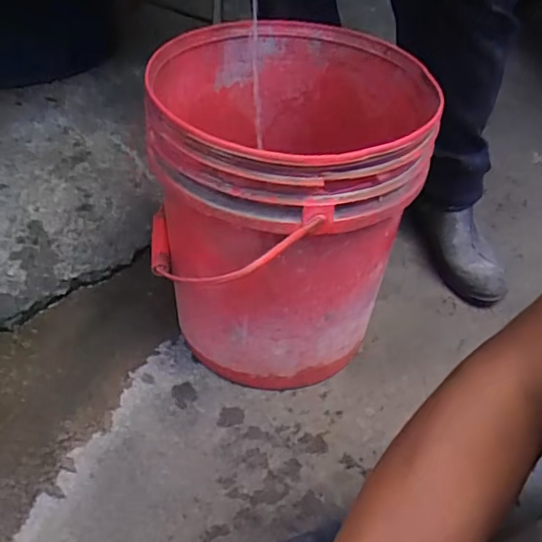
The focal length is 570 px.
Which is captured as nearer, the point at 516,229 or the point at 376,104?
the point at 376,104

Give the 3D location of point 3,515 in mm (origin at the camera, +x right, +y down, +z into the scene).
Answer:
(-291, 265, 622)

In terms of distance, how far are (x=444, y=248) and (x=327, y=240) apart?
16.22 inches

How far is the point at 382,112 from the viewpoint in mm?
694

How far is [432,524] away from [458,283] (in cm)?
65.5

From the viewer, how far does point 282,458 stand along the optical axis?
684mm

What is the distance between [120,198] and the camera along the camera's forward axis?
983 mm

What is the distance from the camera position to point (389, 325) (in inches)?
33.51

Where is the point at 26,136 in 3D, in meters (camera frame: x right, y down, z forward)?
(-0.452, -0.249, 1.052)

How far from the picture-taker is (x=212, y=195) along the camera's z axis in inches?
21.05

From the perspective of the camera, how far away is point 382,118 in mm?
692

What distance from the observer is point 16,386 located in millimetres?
746

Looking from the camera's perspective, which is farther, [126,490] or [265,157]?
[126,490]

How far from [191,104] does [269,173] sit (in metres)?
0.28

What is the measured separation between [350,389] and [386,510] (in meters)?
0.47

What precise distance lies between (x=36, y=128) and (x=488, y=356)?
1.00 meters

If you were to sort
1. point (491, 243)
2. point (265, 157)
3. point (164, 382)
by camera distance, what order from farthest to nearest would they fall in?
point (491, 243) > point (164, 382) > point (265, 157)

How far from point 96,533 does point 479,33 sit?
0.77 metres

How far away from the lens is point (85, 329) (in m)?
0.82

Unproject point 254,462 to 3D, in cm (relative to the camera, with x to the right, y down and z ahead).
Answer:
(-2.0, 22.8, 67.8)

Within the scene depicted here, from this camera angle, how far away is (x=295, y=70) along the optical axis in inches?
29.22

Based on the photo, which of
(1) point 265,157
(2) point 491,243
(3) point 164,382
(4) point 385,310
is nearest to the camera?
(1) point 265,157

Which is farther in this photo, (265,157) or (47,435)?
(47,435)
